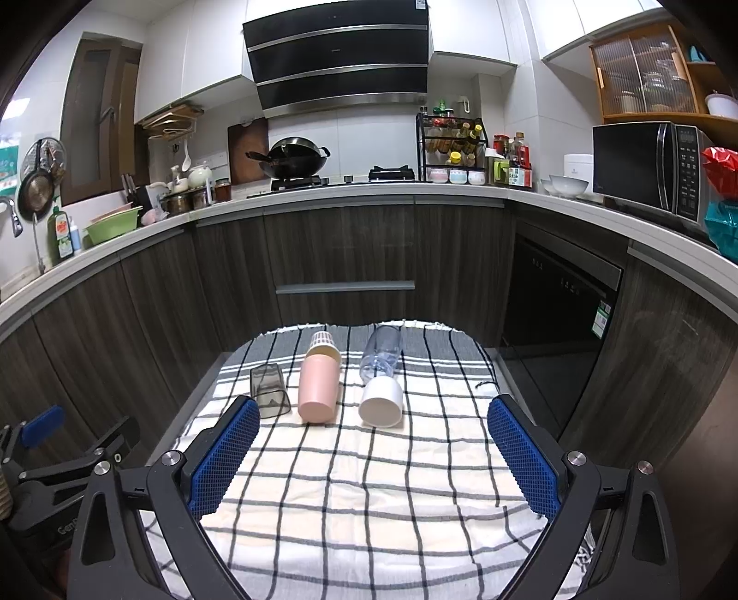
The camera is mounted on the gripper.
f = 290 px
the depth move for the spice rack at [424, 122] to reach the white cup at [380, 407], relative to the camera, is closer
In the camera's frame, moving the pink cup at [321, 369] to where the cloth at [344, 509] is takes 52 mm to the right, 155 mm down and 176 mm back.
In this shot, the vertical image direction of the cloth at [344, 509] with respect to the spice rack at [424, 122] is down.
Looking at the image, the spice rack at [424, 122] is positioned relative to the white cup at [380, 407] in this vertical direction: up.
